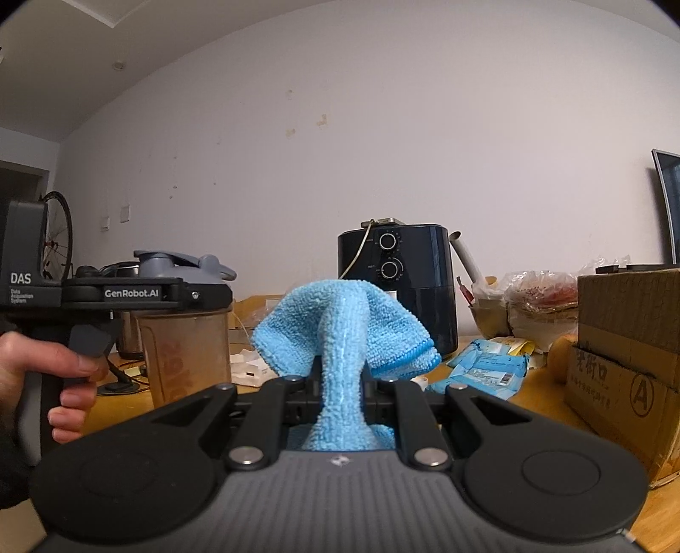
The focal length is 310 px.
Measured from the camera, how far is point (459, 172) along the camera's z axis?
1015mm

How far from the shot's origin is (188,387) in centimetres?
22.9

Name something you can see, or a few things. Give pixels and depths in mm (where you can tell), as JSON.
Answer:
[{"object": "black air fryer", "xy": [397, 277], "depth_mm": 629}, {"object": "cardboard box", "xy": [628, 353]}, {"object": "blue cloth", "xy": [344, 332], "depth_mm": 116}, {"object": "blue packet", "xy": [488, 366], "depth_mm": 469}, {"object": "wooden table", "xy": [531, 396], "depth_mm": 374}, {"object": "container", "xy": [187, 345], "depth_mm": 228}]

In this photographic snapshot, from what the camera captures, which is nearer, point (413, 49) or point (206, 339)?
point (206, 339)

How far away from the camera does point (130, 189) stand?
1477mm

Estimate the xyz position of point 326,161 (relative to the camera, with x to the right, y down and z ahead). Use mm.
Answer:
(-41, -489, 1152)

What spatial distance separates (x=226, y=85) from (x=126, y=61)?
2.939 ft

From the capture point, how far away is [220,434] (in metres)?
0.071

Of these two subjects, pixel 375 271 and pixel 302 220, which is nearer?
pixel 375 271

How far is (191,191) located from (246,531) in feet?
5.069

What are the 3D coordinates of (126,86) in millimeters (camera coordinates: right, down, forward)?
(-1483, -1424, 1513)

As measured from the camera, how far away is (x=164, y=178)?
139.3cm

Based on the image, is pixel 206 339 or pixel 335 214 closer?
pixel 206 339

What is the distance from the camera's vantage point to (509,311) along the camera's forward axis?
1.901ft

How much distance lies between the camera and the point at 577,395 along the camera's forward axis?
0.943 feet

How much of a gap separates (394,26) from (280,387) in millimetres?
1577

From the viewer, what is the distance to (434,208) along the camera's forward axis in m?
1.044

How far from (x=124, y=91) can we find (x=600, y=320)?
8.776ft
